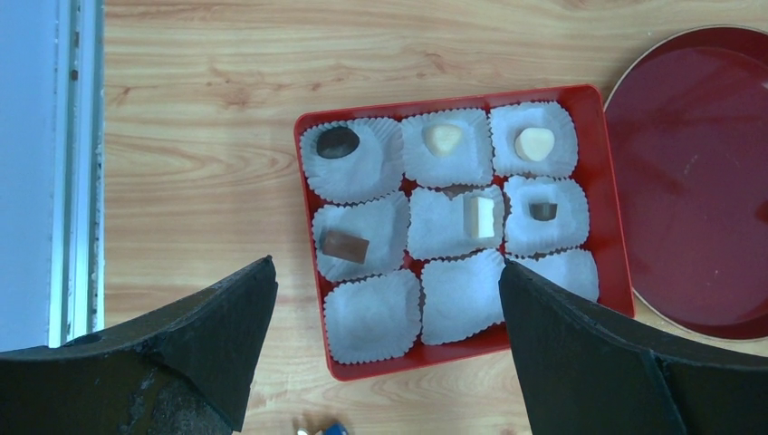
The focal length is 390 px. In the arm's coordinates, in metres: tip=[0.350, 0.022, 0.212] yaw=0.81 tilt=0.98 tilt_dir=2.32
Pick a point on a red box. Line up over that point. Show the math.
Red box: pixel (580, 99)
Spot straight below the gripper: (366, 260)
Error right in the image ~ 0.180 m
Error up in the image ~ 0.141 m
Image right, in the arm's axes = (cos(yaw), sin(yaw)) = (cos(0.81), sin(0.81)) = (0.689, 0.724)
Image up, in the arm's axes = (-sin(yaw), cos(yaw)) = (-0.724, 0.689)
Move = error right * image right + error up * image up = 0.180 * (0.689, 0.724) + 0.141 * (-0.724, 0.689) = (0.022, 0.227) m
Target = tip + move = (0.350, 0.022) + (0.022, 0.227) = (0.372, 0.249) m
Distance to move = sqrt(0.022**2 + 0.227**2) = 0.228 m
Already lined up (within 0.02 m)? 0.228 >= 0.02, so no
